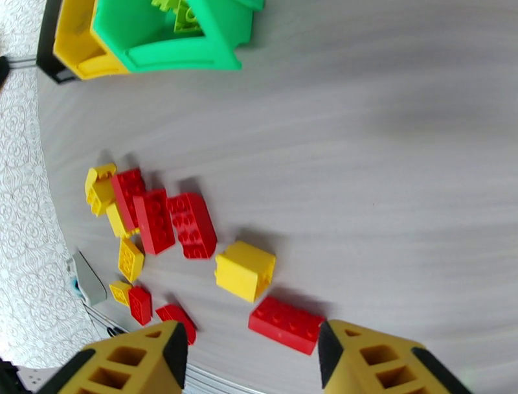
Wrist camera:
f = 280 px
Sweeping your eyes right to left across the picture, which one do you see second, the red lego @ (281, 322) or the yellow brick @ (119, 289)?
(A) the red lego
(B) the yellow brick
B
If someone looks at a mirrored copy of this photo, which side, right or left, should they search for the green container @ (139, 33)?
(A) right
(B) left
A
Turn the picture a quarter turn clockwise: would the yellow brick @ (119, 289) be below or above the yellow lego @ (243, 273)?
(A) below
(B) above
B
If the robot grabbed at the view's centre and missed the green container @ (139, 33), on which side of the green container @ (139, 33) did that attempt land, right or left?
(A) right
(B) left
A
